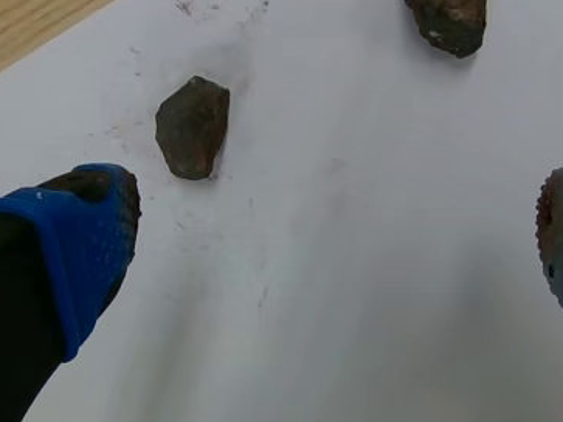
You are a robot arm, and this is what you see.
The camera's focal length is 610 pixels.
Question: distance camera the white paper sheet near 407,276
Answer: Roughly 0.191 m from the viewpoint.

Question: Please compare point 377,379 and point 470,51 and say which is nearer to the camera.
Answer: Point 470,51 is in front.

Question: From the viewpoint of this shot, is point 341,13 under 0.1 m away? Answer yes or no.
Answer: No

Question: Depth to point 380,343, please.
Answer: The depth is 0.196 m.

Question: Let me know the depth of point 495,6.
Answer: I'd say 0.173 m.

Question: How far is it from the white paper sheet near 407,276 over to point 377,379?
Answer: Around 0.036 m.

